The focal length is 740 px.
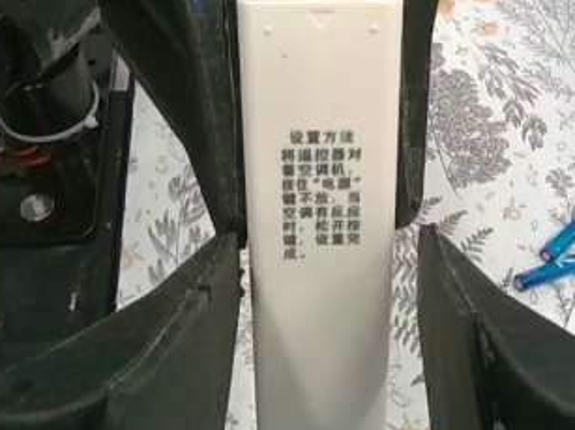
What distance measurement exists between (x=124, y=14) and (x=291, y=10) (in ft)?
0.23

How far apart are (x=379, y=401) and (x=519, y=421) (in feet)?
0.30

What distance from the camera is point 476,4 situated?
0.57 metres

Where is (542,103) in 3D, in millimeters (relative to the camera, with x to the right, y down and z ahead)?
(181, -79, 508)

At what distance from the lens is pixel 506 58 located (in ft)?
1.75

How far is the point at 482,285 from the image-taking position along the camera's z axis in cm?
11.3

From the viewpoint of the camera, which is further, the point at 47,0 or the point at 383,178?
the point at 47,0

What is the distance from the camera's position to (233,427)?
385 millimetres

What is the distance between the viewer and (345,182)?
0.14m

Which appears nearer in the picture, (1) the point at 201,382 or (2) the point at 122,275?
(1) the point at 201,382

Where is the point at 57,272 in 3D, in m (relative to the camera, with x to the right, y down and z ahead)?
(-0.133, 0.032, 0.441)

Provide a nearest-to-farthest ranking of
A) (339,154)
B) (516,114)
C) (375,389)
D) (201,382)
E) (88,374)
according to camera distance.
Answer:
(88,374)
(201,382)
(339,154)
(375,389)
(516,114)

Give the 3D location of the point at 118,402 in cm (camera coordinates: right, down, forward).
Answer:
(-1.6, 1.8, 7.2)

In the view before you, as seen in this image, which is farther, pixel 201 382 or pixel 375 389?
pixel 375 389

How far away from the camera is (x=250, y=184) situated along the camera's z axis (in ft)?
0.46

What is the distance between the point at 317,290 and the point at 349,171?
0.085 feet

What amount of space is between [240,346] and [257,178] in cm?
28.3

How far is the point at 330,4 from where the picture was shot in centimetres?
12.4

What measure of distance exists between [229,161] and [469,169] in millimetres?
353

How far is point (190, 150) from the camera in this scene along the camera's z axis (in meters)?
0.16

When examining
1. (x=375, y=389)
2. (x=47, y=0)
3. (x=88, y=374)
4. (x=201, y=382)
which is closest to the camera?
(x=88, y=374)

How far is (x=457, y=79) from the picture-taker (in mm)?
523

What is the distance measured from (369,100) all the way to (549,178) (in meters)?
0.37
